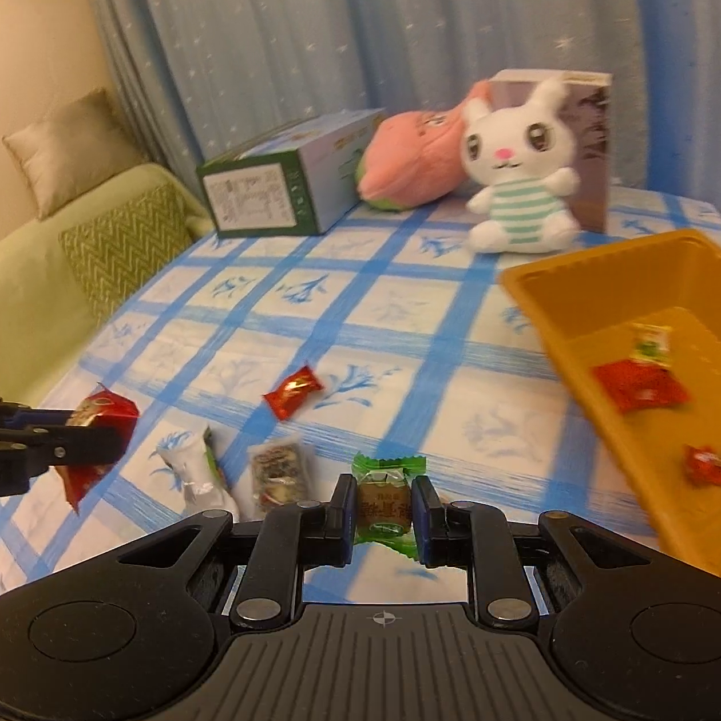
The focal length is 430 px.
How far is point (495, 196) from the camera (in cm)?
40.3
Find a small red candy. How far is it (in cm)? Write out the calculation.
Position in the image: (293, 392)
Edges: (271, 410), (315, 375)
Apparent size = √((315 - 271)² + (410 - 375)²) = 56 px
Real size ≈ 4.4 cm
Depth = focal length × real size / apparent size = 430 × 4.4 / 56 = 33.8 cm
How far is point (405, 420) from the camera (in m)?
0.309
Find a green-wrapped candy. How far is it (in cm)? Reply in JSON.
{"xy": [384, 502], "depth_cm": 13.7}
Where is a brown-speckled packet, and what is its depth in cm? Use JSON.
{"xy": [278, 474], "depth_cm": 27.0}
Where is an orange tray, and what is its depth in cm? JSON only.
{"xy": [602, 262], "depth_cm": 29.5}
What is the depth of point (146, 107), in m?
1.098
